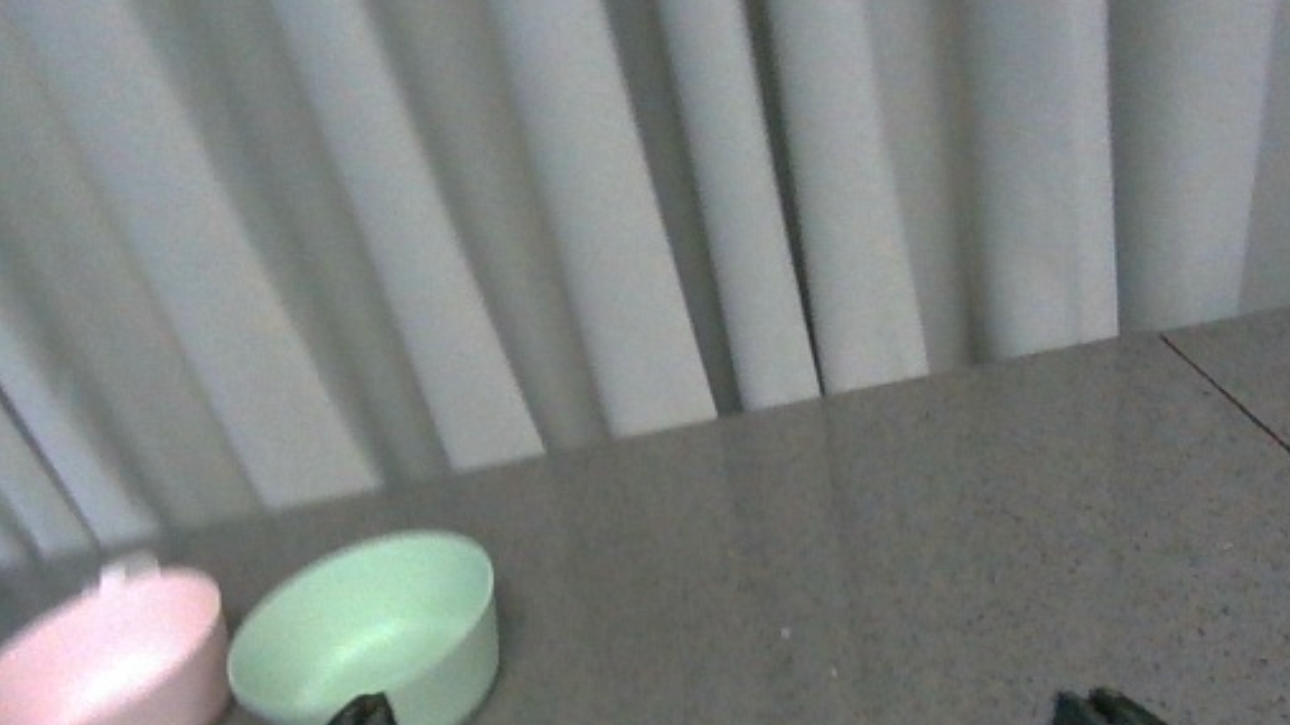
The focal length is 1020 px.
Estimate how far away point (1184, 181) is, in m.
0.537
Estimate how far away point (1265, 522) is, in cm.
40.6
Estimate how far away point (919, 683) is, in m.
0.381
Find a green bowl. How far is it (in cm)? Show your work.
Pixel: (390, 616)
Endpoints: (232, 644), (497, 644)
Apparent size = 497 - 232 = 265 px
Real size ≈ 11.9 cm
Depth = focal length × real size / apparent size = 1020 × 11.9 / 265 = 45.8 cm
